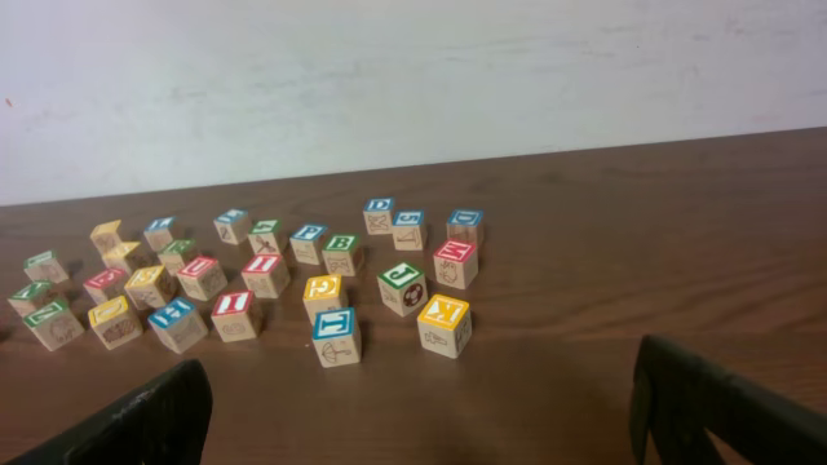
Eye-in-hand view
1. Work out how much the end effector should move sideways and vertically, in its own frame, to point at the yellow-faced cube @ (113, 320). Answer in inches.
10.2 in to the left and 5.9 in down.
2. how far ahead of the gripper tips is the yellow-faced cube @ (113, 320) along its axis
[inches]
8.7 in.
